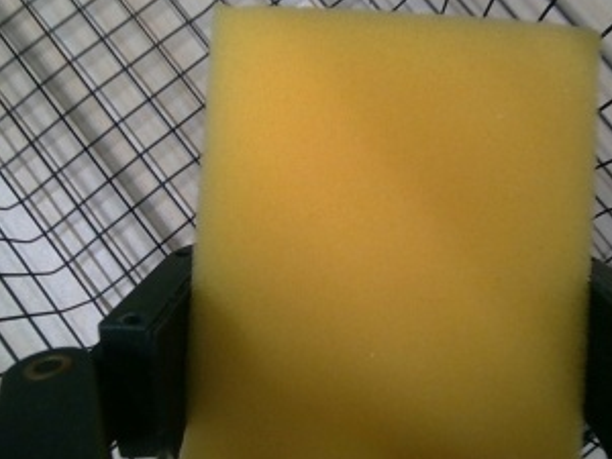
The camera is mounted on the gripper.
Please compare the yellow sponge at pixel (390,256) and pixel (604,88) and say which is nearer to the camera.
The yellow sponge at pixel (390,256)
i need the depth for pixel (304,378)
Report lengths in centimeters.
7.2 cm
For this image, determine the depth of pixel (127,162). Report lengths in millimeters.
147 mm
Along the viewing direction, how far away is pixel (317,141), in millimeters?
69 mm
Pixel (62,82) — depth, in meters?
0.151 m
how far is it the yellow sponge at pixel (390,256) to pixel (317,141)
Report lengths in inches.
0.8 in
